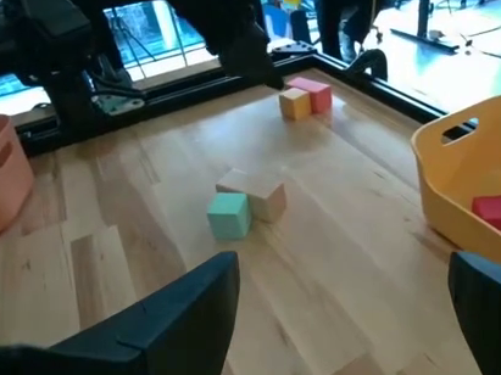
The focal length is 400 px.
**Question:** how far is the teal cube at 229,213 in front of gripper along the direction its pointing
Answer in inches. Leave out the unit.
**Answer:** 8.6

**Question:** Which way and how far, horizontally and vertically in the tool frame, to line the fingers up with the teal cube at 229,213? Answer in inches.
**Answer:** left: 3.2; down: 3.0

